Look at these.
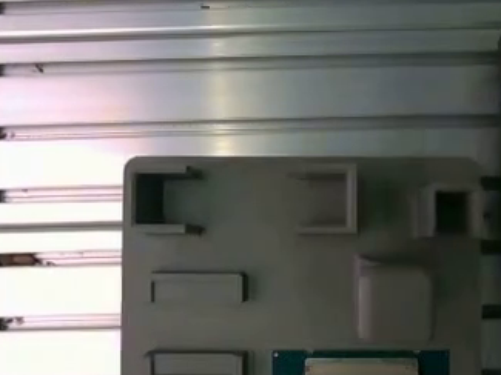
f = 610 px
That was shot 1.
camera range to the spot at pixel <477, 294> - 35.5 cm.
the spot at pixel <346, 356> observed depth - 15.0 cm.
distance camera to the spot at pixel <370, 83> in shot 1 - 37.6 cm.
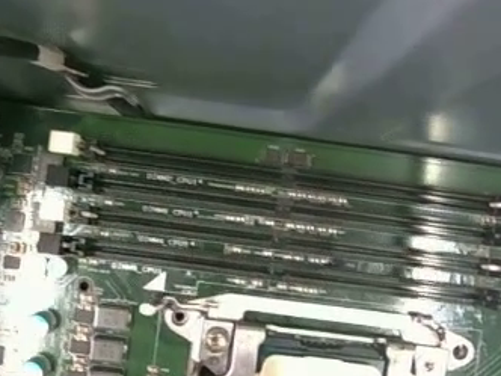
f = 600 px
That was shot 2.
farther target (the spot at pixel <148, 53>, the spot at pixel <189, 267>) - The spot at pixel <189, 267>.
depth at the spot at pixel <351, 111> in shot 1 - 37.6 cm.
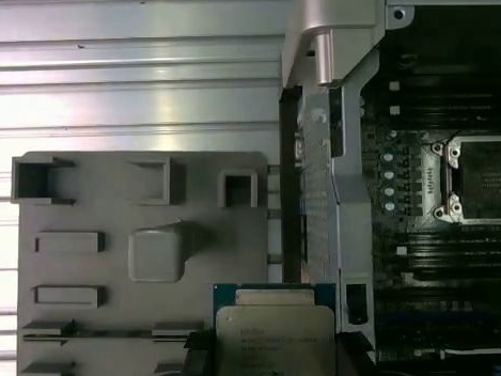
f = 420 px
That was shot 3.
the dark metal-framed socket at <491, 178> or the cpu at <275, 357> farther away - The dark metal-framed socket.
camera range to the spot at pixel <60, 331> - 34.3 cm.
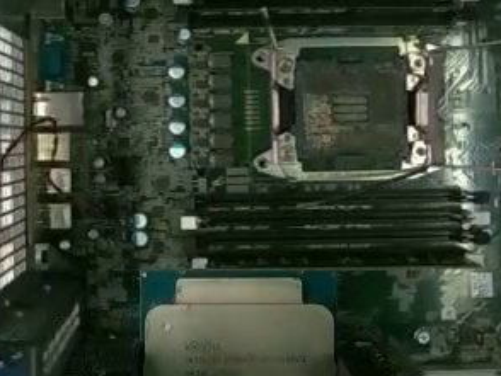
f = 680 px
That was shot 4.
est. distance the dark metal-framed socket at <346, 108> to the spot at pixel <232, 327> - 22.6 cm.
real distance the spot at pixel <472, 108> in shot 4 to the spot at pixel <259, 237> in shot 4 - 13.3 cm.
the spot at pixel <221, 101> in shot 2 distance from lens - 18.8 cm.
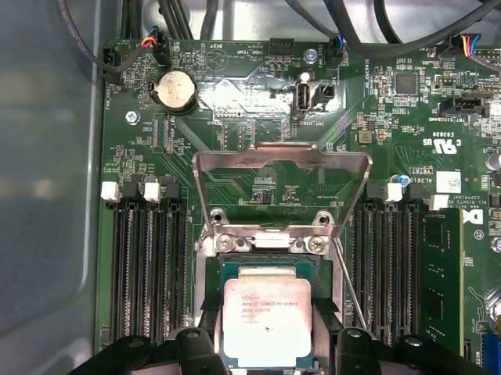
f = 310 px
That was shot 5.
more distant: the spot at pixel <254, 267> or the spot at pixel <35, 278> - The spot at pixel <254, 267>.
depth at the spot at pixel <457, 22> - 15.6 cm.
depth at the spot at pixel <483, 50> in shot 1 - 36.9 cm.
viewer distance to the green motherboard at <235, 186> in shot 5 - 16.4 cm.
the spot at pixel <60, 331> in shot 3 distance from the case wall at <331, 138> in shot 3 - 27.2 cm.
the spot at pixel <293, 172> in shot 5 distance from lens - 16.5 cm.
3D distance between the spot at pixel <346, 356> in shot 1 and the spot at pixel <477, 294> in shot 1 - 23.5 cm.
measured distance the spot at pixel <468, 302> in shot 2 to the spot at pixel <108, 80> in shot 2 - 13.6 cm.
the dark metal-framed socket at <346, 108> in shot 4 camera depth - 35.9 cm.
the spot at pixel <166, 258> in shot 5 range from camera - 16.2 cm.
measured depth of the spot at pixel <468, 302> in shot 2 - 20.1 cm.
